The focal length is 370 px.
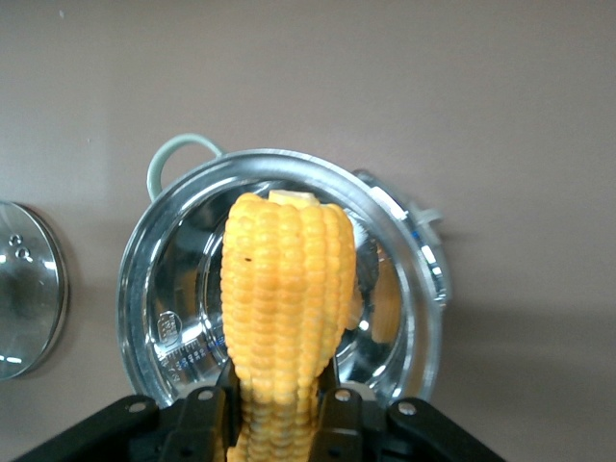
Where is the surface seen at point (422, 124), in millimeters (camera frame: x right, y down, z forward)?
(107, -104, 357)

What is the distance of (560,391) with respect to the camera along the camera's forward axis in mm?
322

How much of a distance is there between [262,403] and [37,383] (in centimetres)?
52.6

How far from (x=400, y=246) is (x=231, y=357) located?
0.140 m

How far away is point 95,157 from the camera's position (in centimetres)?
46.8

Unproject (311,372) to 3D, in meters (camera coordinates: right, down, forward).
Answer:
(0.000, 0.048, 0.128)

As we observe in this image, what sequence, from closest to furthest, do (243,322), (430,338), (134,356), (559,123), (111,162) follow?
(243,322)
(430,338)
(134,356)
(559,123)
(111,162)

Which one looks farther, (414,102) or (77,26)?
(77,26)

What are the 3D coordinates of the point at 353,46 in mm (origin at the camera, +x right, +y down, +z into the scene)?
(44, -189, 376)

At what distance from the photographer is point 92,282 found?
1.537ft

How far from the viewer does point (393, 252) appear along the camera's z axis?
24.2 cm

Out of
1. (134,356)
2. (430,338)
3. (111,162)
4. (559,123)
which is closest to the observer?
(430,338)

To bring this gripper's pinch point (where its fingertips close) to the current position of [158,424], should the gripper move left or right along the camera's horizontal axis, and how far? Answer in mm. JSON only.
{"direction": "left", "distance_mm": 34}

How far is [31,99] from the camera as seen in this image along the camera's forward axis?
50.0 cm

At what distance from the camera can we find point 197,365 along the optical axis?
322 mm

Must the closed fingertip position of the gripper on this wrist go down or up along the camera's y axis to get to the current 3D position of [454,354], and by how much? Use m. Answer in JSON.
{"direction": "down", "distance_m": 0.055}

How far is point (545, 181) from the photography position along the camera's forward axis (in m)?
0.327

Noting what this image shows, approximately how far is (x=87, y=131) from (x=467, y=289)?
485mm

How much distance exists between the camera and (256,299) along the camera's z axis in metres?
0.121

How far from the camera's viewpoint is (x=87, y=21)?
0.473m

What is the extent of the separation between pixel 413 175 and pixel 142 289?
26.0cm

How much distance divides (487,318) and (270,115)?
0.296 meters

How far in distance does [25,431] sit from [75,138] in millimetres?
400

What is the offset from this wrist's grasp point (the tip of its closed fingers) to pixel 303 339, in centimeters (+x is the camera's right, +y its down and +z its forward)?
(0.9, -2.4, -3.9)

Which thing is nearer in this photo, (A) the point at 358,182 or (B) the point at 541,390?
(A) the point at 358,182

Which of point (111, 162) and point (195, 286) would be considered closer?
point (195, 286)

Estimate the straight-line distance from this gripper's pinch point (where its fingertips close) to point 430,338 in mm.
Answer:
110
